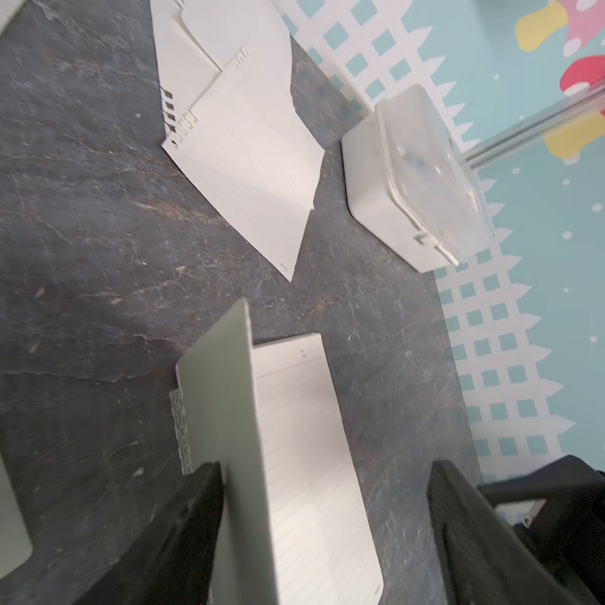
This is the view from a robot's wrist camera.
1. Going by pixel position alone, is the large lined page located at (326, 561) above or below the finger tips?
Below.
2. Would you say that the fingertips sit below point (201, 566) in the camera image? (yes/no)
No.
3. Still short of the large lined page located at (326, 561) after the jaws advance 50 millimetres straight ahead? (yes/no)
Yes.
